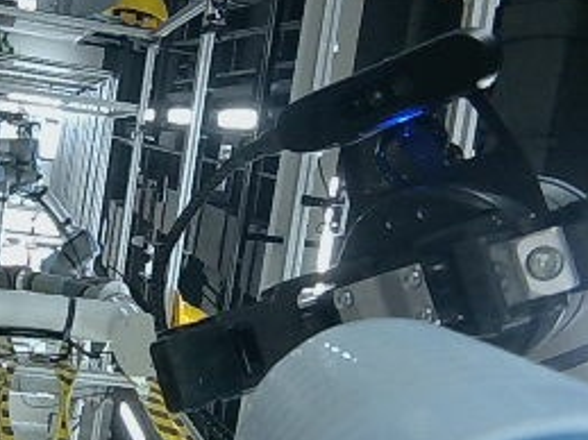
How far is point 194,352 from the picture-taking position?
31.4cm

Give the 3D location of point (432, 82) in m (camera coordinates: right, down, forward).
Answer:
(0.050, -0.050, 0.393)

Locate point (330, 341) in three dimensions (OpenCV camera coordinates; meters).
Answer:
(0.007, 0.022, 0.196)

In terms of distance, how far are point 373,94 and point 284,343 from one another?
11.1 cm

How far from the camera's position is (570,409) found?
5.23 inches

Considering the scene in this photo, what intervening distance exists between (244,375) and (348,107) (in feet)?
0.39

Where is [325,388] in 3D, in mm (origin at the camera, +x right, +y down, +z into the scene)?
(5, 26, 167)

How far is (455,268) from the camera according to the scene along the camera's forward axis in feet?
1.07

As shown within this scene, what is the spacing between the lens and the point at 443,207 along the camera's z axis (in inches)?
14.49

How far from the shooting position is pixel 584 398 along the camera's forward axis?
13.9 cm

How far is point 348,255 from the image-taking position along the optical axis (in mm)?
382

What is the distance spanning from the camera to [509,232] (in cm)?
31.6

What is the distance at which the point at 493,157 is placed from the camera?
39.6 centimetres

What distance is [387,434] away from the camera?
0.14 meters
